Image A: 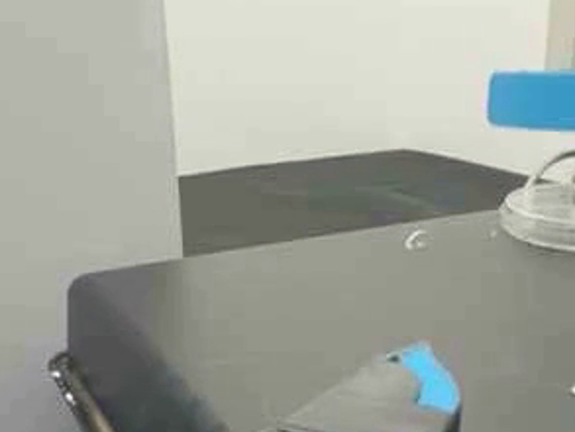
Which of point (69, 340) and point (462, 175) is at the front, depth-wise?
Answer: The closer one is point (69, 340).
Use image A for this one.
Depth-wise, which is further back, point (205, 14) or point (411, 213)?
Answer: Probably point (205, 14).
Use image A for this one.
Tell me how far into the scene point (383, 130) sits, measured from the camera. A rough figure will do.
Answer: Maybe 1.4 metres.
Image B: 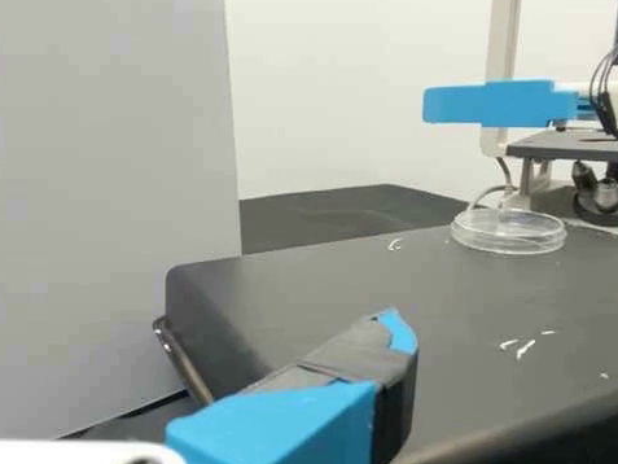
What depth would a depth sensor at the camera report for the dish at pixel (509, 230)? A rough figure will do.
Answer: Somewhere near 0.5 metres.
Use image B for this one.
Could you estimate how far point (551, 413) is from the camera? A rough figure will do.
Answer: I'd say 0.2 metres.
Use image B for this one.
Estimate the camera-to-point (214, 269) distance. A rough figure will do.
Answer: Approximately 0.4 metres.
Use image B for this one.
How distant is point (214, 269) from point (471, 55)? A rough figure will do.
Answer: Somewhere around 0.9 metres.
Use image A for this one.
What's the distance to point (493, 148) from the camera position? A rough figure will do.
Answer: 1.3 metres.
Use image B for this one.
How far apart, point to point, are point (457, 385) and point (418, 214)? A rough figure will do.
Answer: Roughly 0.9 metres.
